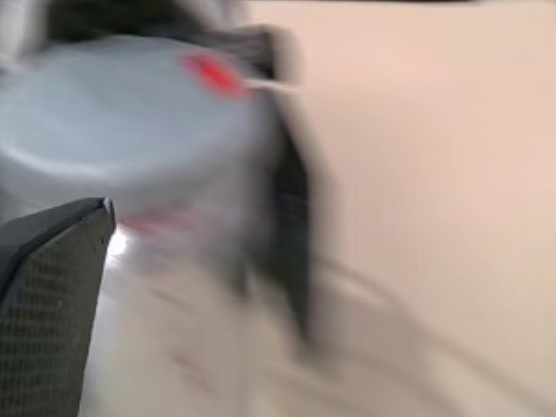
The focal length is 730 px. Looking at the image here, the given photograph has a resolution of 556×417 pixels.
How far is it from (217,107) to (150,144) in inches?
0.72

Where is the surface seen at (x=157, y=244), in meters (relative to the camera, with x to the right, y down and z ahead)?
(-0.020, 0.006, 0.124)

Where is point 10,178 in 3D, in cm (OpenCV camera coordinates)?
(-4.4, -0.5, 12.3)

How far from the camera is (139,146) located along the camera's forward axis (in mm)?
124

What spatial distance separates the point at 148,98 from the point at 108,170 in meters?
0.024

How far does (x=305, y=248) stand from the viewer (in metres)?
0.160

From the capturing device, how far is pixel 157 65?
0.150 meters

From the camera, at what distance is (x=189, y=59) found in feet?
0.508

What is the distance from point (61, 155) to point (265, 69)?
69 mm

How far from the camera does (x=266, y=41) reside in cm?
18.6

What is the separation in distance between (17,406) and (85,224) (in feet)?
0.090

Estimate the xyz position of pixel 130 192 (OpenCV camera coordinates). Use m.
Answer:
(-0.024, -0.003, 0.119)

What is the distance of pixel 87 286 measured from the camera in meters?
0.095

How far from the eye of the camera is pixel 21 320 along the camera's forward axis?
0.073 metres

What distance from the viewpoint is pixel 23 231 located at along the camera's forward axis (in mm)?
84

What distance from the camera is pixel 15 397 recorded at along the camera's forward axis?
0.071 m
